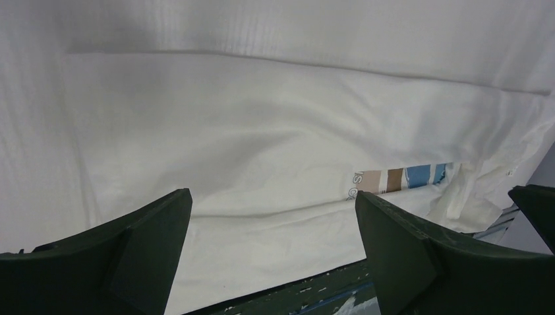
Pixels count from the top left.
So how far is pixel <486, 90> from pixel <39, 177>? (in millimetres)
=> around 453mm
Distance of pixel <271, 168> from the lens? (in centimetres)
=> around 25cm
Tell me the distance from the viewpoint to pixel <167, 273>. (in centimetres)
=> around 12cm
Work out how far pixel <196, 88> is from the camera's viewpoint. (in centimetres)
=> around 18cm
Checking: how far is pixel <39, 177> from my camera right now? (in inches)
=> around 6in
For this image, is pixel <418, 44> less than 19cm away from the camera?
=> nope
